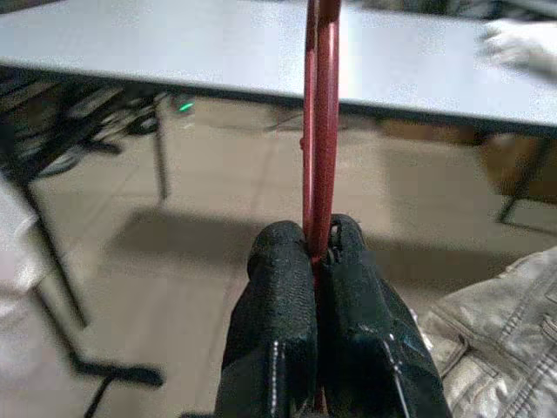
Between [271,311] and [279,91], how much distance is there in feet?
1.36

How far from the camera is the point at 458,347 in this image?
35.9 cm

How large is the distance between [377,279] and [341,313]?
1.2 cm

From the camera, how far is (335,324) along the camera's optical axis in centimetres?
6.3

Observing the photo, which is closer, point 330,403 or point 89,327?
point 330,403

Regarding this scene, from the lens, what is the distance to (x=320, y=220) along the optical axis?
0.08 metres

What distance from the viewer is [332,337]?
2.48 inches

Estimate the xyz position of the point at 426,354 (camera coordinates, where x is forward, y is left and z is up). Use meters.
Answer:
(0.062, -0.025, -0.025)

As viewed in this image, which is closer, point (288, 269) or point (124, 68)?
point (288, 269)

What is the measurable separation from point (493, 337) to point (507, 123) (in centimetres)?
25.8

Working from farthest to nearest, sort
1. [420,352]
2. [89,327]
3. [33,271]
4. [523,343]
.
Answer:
[89,327] > [33,271] > [523,343] > [420,352]

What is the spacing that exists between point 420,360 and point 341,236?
0.03 meters

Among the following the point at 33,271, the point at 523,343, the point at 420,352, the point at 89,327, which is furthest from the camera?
the point at 89,327

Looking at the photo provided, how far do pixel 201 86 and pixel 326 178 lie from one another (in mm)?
421

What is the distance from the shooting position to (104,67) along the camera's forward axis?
18.20 inches

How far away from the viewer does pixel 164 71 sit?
46.5 centimetres

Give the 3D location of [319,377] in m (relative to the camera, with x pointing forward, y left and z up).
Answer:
(0.066, -0.007, -0.031)

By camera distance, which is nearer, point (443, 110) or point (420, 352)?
point (420, 352)

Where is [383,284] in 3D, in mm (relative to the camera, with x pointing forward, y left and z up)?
(71, -20, -15)

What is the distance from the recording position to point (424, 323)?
417 millimetres

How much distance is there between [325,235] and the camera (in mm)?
77

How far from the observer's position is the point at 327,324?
0.07 m
